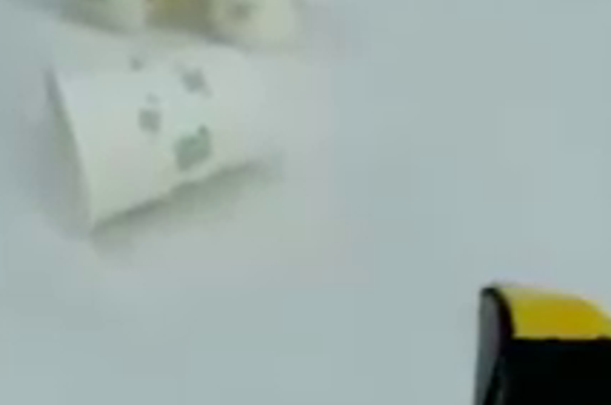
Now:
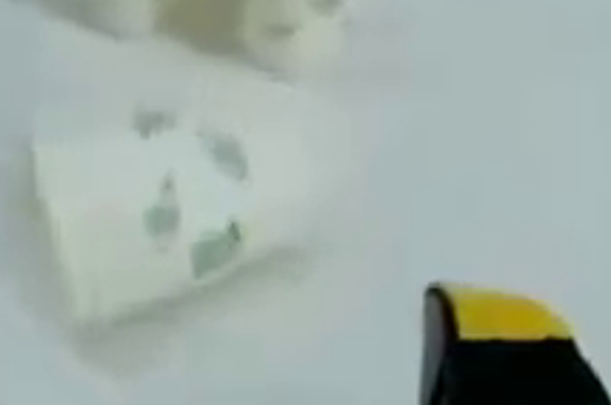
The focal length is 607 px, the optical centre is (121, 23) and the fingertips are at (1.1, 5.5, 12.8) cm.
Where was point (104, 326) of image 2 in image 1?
[111, 227]
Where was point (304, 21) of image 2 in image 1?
[259, 0]
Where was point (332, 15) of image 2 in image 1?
out of view
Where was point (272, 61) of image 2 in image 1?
[240, 38]
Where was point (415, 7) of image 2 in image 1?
out of view
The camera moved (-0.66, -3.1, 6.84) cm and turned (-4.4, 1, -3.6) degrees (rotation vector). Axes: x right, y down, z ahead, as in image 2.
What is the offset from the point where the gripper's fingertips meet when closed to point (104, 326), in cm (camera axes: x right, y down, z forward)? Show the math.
Same point in image 1: (111, 227)
Lens distortion: too large to triangulate
Depth ≈ 18.7 cm
Right of the camera ≈ -0.6 cm
Down from the camera ≈ 10.3 cm
Offset = (right, down, depth) - fingertips = (-0.6, 10.3, 18.7) - (1.1, 5.5, 12.8) = (-1.7, 4.8, 5.9) cm
Would closing now pinch that exact spot? no
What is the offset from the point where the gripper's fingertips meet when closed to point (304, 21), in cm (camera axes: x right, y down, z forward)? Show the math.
Same point in image 1: (259, 0)
Lens distortion: small
Corrected for the turn = (259, 0) rotated by (4.4, -1, 3.6) degrees = (251, -38)
Parallax in y = -38 - 21 = -59 px
Pixels from centre = -38 - 23 = -61 px
Depth = (focal length * move down - pixels from centre * move ahead) / parallax = (607 * (-3.1) - (-61) * 6.84) / (-59) = (-1881.7 - (-417.24)) / (-59) = -1464.46 / (-59) = 24.8 cm
Right of the camera ≈ 7.7 cm
Down from the camera ≈ -0.1 cm
Offset = (right, down, depth) - fingertips = (7.7, -0.1, 24.8) - (1.1, 5.5, 12.8) = (6.6, -5.6, 12.0) cm
Would closing now pinch that exact spot? no
